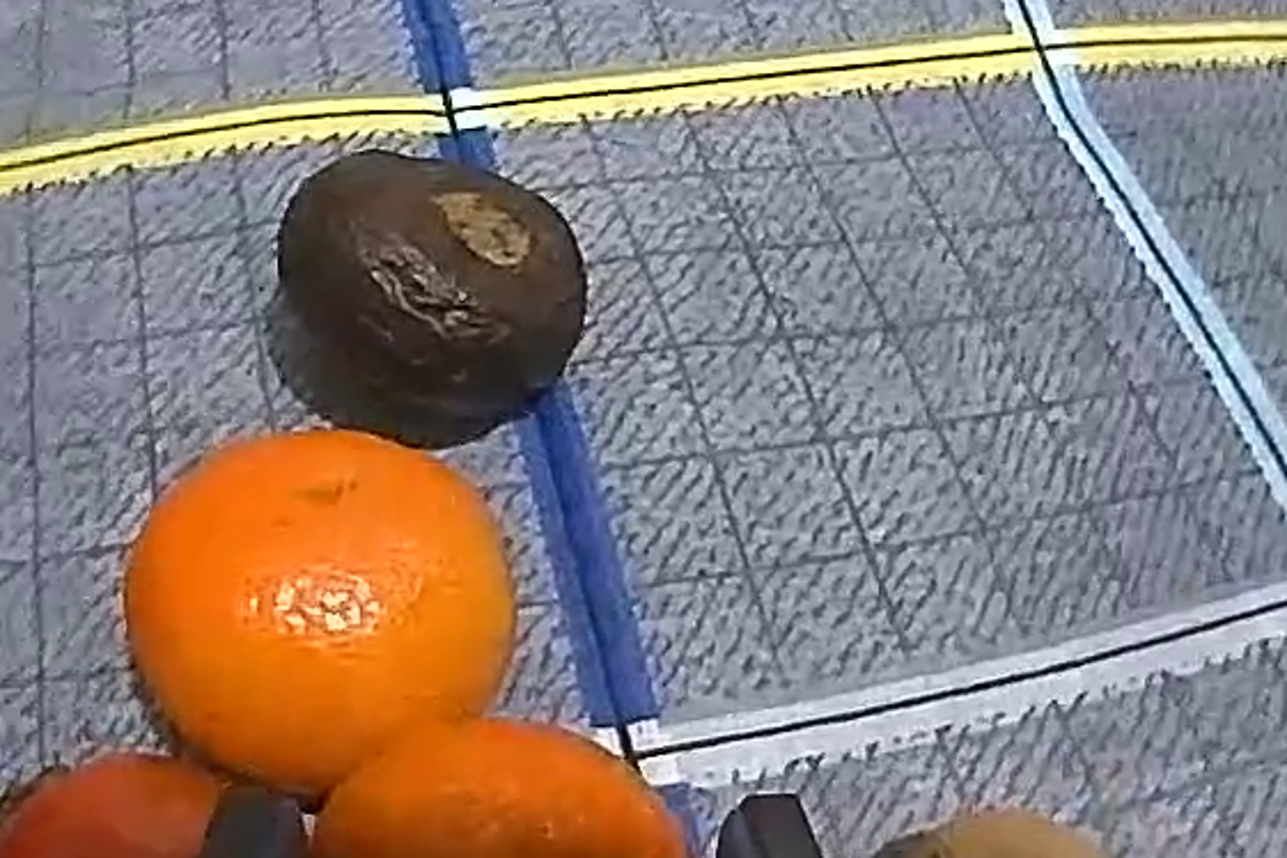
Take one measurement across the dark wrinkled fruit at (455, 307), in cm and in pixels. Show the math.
True span ≈ 3.9 cm
Edges: (275, 262), (582, 339)
Span in the image = sqrt((582 - 275)^2 + (339 - 262)^2) = 317 px
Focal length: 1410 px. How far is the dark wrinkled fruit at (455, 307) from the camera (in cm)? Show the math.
Depth = focal length * true span / span in the image = 1410 * 3.9 / 317 = 17.3 cm
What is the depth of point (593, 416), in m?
0.183
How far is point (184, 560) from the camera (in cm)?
13.6
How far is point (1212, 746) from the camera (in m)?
0.156
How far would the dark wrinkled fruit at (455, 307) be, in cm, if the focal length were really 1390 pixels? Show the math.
Depth = focal length * true span / span in the image = 1390 * 3.9 / 317 = 17.1 cm
